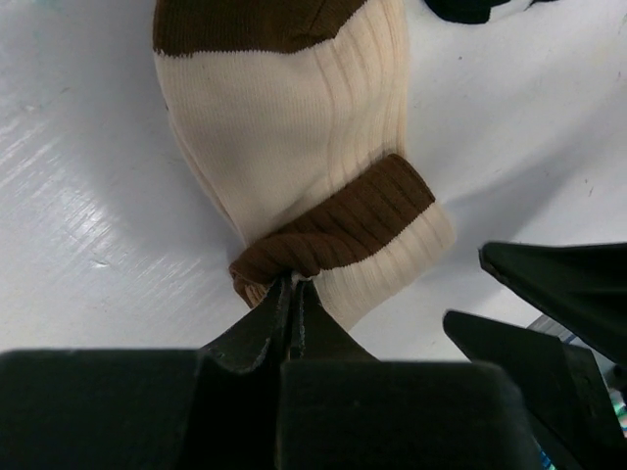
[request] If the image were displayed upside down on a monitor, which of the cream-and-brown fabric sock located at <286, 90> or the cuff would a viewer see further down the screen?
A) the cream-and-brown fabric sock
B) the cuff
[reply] A
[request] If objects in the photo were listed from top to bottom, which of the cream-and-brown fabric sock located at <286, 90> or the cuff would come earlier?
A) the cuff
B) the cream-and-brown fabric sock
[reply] B
